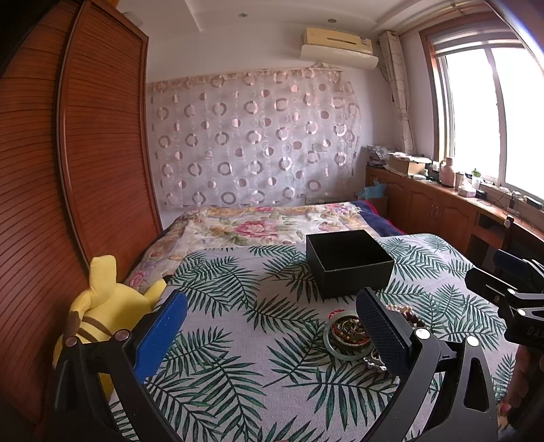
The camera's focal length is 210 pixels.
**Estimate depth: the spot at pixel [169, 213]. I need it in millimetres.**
2187 millimetres

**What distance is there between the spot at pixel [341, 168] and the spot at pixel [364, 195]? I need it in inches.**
18.9 inches

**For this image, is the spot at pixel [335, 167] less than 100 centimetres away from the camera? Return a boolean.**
false

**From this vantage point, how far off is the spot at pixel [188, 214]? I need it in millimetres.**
1442 millimetres

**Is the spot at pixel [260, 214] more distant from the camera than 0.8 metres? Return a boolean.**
true

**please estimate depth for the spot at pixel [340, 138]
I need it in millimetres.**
2028 millimetres

